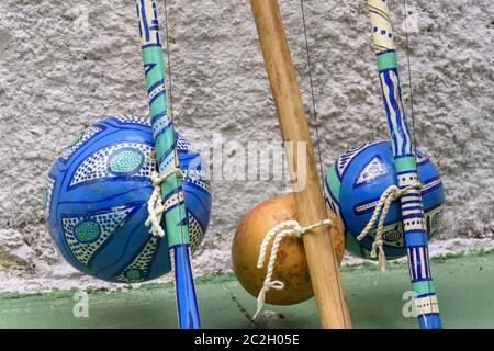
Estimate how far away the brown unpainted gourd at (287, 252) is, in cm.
213.1
